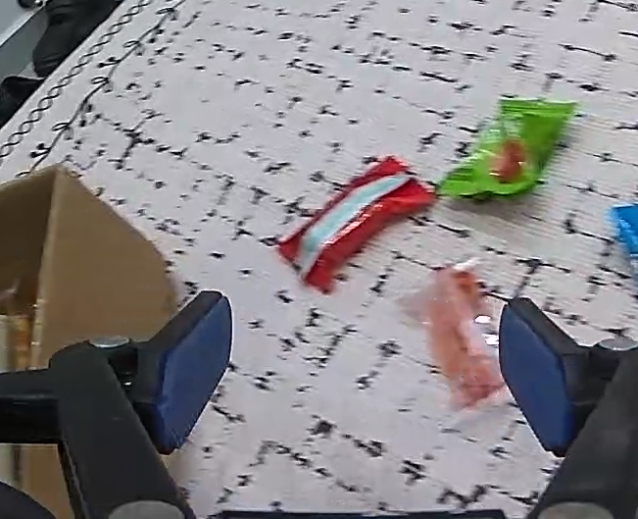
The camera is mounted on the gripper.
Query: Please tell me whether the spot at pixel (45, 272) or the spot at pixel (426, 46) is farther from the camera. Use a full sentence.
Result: Ranking the spot at pixel (45, 272) and the spot at pixel (426, 46) by depth, the farther comes out as the spot at pixel (426, 46).
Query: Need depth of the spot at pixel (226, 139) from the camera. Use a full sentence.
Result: The depth at the spot at pixel (226, 139) is 40.6 cm.
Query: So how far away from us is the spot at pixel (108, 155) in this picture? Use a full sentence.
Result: Relative to the camera, the spot at pixel (108, 155) sits at a depth of 43.7 cm.
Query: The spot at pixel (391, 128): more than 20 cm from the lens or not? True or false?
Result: true
